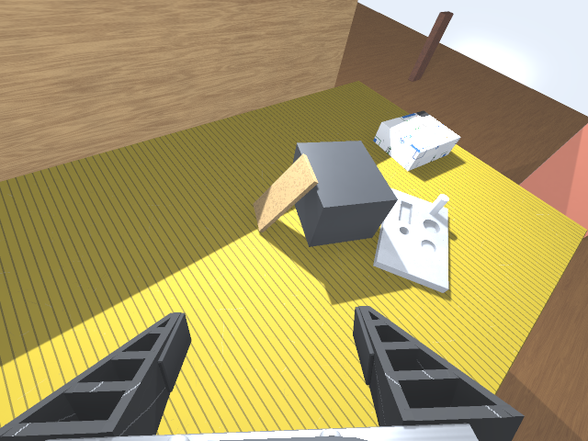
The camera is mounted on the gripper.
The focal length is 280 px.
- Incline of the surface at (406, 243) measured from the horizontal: 0 deg
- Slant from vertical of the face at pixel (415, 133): 90 deg
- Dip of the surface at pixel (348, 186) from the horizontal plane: 0 deg
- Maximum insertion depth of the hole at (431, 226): 0.4 inches
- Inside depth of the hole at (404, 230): 0.5 inches
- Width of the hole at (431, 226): 1.1 inches
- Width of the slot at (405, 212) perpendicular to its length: 0.8 inches
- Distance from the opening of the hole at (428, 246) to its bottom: 0.2 inches
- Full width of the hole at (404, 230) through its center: 0.6 inches
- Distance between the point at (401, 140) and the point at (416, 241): 8.9 inches
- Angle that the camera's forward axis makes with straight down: 39 deg
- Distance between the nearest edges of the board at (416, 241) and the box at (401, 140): 3.3 inches
